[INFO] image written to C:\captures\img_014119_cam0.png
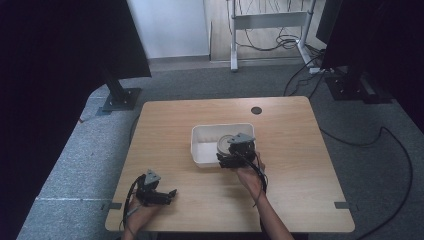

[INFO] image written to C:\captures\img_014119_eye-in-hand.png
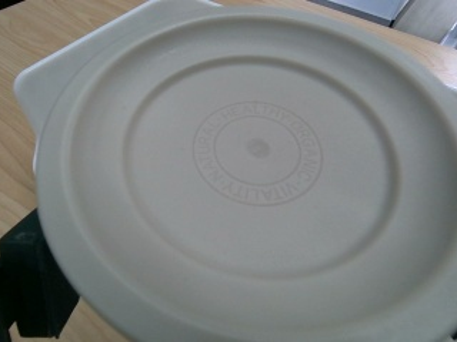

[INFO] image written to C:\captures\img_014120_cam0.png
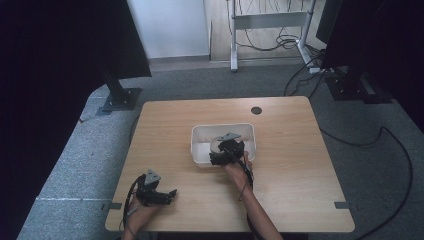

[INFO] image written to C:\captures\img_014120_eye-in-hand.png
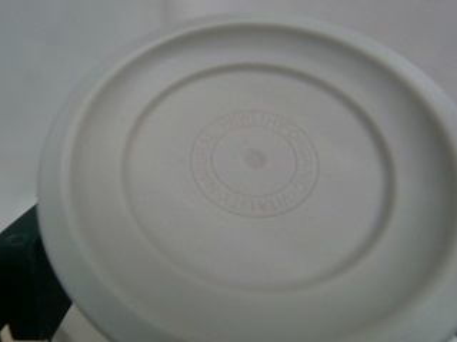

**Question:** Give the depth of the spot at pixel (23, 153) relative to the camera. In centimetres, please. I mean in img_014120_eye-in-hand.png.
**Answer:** Approximately 12.9 cm

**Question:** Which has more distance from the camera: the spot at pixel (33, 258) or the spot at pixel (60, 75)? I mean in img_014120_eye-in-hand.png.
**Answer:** The spot at pixel (60, 75)

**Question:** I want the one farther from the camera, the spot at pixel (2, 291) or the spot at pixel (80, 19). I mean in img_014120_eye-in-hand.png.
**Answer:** The spot at pixel (80, 19)

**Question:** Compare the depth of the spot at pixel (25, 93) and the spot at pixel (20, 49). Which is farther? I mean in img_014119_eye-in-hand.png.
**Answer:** The spot at pixel (20, 49)

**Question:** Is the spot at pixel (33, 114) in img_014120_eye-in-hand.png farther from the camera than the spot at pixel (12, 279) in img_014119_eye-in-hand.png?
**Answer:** Yes

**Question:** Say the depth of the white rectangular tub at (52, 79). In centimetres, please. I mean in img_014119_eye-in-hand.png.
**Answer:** Approximately 15.7 cm

